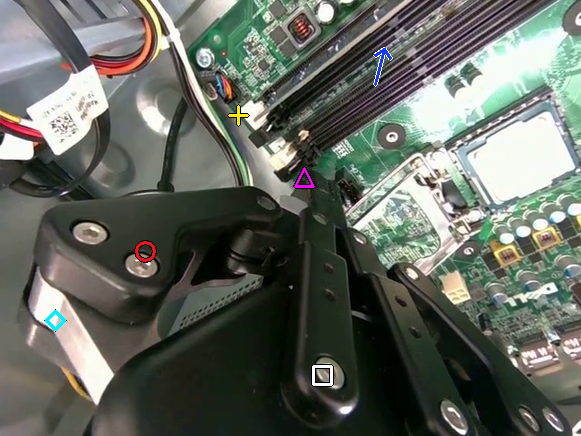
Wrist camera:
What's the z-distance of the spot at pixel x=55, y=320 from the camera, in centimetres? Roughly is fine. 7
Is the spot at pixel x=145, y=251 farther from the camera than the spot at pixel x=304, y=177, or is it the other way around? spot at pixel x=304, y=177
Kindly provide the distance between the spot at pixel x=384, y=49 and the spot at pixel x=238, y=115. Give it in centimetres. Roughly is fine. 7
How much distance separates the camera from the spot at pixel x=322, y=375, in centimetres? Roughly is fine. 6
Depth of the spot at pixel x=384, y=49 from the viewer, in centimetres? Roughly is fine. 14
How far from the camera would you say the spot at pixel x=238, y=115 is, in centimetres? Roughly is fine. 16
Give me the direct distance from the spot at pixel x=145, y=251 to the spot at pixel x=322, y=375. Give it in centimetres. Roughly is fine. 4
